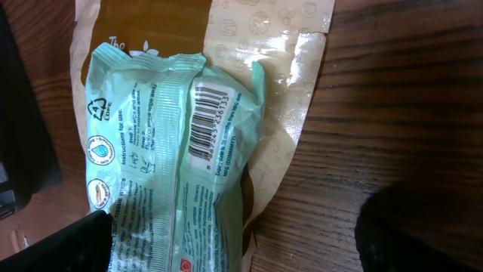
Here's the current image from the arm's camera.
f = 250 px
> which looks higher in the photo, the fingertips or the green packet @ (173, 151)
The green packet @ (173, 151).
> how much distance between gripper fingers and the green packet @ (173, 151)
0.038 metres.
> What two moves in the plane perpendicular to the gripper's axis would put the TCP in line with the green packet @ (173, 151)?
Left: 0.023 metres; up: 0.029 metres.
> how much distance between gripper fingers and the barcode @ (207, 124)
0.042 metres.
